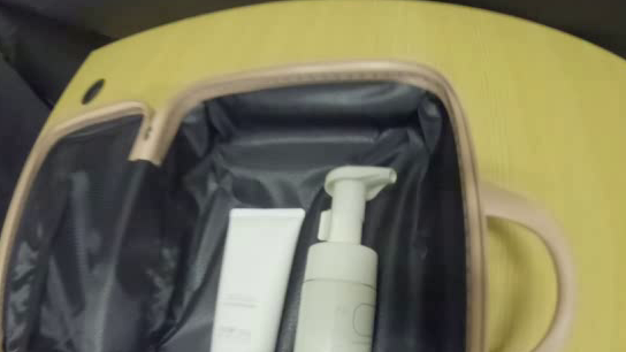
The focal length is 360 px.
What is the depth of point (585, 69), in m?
0.314
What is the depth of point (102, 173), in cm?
27.0
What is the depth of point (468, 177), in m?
0.180
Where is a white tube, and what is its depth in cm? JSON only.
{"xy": [253, 299], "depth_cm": 22.6}
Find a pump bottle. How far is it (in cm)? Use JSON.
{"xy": [334, 334], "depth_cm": 17.6}
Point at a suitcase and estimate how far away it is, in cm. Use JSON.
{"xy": [468, 265], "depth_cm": 16.5}
